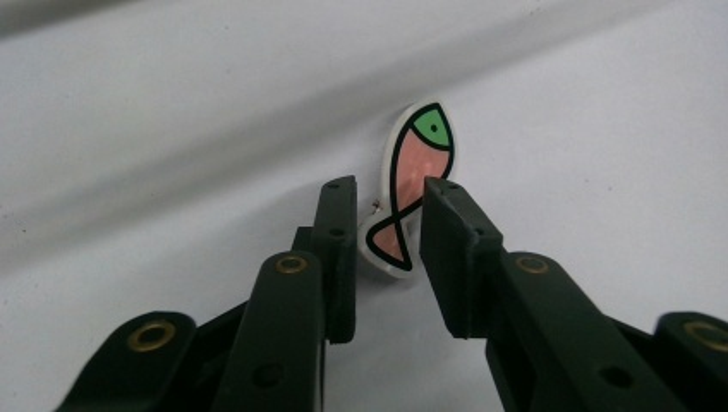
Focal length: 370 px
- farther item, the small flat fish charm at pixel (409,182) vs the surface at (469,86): The surface at (469,86)
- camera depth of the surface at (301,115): 11.7 centimeters
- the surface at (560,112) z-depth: 12.6 centimeters
